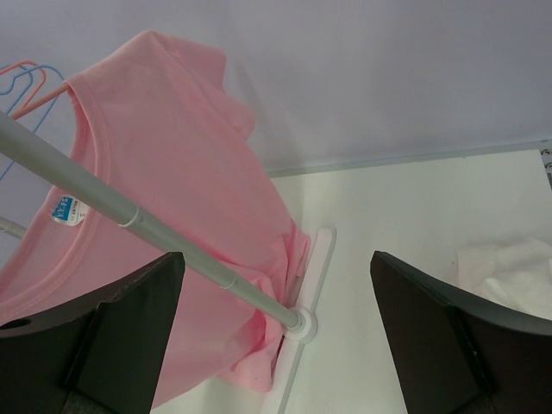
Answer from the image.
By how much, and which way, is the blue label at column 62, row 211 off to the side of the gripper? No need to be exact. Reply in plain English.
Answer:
Roughly 185 millimeters to the left.
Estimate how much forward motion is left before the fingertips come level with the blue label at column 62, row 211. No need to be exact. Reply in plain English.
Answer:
The blue label at column 62, row 211: 105 millimeters.
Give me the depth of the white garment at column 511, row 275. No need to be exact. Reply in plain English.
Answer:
384 millimeters or so.
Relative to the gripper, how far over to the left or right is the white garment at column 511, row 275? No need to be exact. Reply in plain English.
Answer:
It comes to 268 millimeters to the right.
